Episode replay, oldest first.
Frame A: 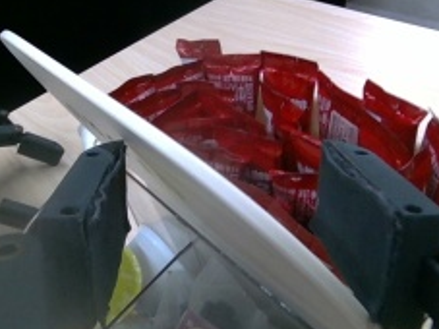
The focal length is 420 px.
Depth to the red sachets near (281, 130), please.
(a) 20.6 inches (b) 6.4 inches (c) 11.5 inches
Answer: (b)
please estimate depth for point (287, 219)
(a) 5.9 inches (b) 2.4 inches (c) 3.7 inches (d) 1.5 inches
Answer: (a)
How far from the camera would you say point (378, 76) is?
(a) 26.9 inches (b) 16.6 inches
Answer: (b)
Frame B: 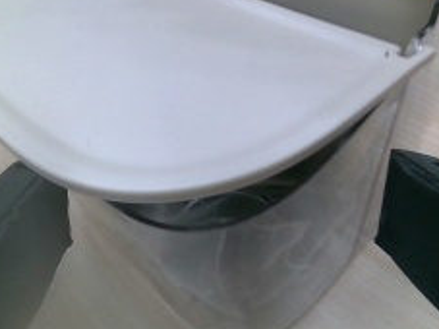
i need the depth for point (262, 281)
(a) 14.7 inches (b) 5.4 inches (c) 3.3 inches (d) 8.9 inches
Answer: (b)
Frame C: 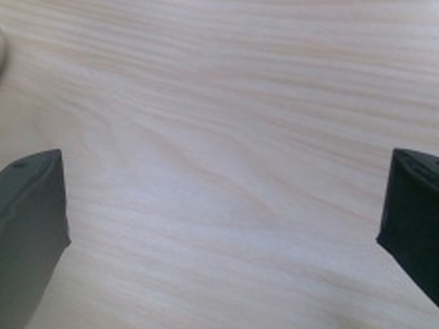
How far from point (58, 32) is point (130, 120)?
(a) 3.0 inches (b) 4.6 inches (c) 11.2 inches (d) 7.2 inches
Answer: (a)
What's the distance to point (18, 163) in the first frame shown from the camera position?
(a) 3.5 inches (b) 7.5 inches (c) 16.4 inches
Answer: (c)
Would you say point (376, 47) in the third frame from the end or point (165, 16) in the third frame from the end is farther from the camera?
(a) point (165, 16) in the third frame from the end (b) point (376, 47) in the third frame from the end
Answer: (a)
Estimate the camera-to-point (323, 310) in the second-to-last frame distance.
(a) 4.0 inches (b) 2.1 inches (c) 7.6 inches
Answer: (c)
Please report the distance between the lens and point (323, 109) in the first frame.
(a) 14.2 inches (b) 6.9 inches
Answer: (b)
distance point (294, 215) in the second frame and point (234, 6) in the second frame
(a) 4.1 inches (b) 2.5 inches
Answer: (b)
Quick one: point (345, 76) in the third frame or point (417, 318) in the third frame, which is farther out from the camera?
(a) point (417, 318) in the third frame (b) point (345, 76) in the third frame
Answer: (b)
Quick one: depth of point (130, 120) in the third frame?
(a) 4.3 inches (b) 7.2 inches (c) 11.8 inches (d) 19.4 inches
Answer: (b)
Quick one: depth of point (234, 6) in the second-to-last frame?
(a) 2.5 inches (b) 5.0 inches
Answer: (b)
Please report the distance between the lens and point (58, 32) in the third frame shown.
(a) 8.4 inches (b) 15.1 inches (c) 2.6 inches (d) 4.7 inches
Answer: (a)
